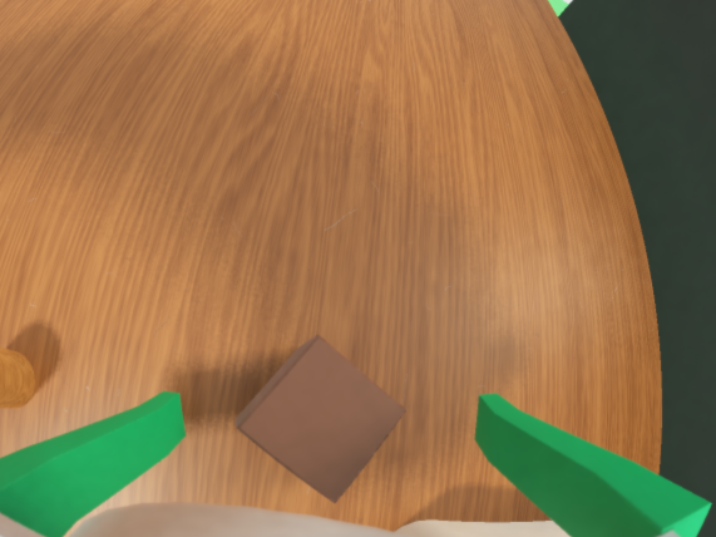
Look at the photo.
Operator: Range to the cube @ <320, 418>?
Robot: 11.6 centimetres
Operator: I'd like to know the distance between the cube @ <320, 418> and point <113, 355>.
Robot: 9.5 centimetres
Operator: distance point <40, 92> and point <174, 274>
Robot: 16.0 centimetres
Operator: Next, the distance between point <173, 95> and point <352, 277>.
Robot: 14.8 centimetres
